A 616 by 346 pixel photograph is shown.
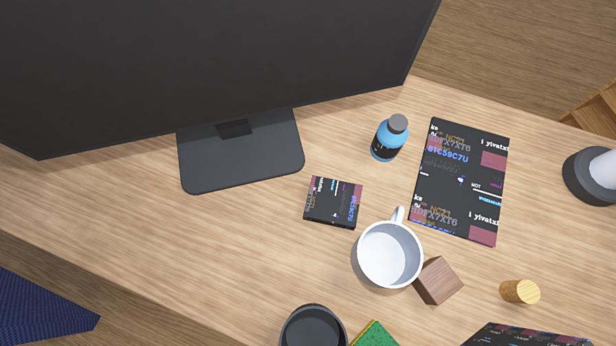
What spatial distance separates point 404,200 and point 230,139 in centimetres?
32.7

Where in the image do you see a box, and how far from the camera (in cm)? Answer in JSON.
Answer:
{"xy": [333, 202], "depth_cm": 50.9}

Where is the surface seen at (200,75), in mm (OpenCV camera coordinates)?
(-134, -121, 389)

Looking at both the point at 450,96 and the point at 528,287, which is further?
the point at 450,96

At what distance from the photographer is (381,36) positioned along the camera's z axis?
40.1 centimetres

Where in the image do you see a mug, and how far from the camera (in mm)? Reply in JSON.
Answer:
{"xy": [387, 254], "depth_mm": 504}

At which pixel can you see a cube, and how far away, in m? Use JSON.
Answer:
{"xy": [436, 281], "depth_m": 0.446}

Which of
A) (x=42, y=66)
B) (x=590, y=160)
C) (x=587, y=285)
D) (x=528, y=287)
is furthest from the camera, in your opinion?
(x=590, y=160)

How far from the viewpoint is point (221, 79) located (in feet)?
1.327

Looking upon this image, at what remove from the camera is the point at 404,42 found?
42.4 cm

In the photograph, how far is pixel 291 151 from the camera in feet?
1.840

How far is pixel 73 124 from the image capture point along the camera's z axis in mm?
417

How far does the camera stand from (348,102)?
0.608 meters

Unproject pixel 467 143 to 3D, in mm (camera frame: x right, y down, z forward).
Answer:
(288, -53, 567)

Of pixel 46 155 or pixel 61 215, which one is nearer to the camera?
pixel 46 155

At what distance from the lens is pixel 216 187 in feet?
1.762

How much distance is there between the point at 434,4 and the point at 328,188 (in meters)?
0.293

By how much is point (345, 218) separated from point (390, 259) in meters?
0.097

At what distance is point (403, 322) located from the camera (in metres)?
0.473

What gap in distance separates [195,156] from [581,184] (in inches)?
25.75

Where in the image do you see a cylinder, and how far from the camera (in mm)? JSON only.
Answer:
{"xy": [520, 291], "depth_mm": 446}
